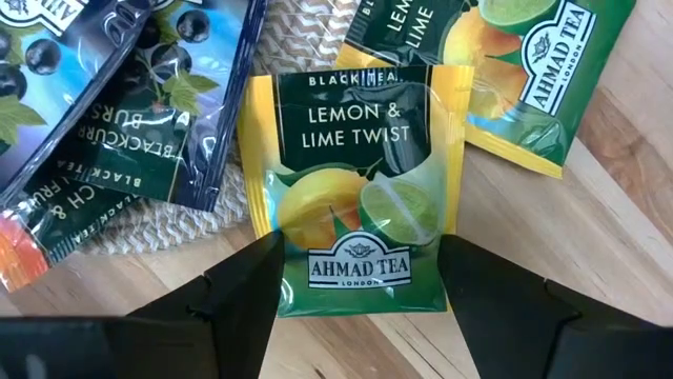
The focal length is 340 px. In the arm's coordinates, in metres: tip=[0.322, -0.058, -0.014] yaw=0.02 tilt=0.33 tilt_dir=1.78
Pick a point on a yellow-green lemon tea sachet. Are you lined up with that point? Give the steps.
Yellow-green lemon tea sachet: pixel (351, 133)
Spot straight below the gripper: (370, 252)
Error right in the image: about -0.005 m
Error up in the image: about 0.036 m
Image right, in the arm's axes = (cos(yaw), sin(yaw)) = (cos(0.02), sin(0.02)) = (1.000, 0.020)
Image up, in the arm's axes = (-sin(yaw), cos(yaw)) = (-0.020, 1.000)
Move = error right * image right + error up * image up = -0.005 * (1.000, 0.020) + 0.036 * (-0.020, 1.000) = (-0.006, 0.036) m
Target = tip + move = (0.322, -0.058) + (-0.006, 0.036) = (0.316, -0.022) m
Distance to move = sqrt((-0.006)^2 + 0.036^2) = 0.036 m
Lined up (within 0.02 m)? 0.036 >= 0.02, so no
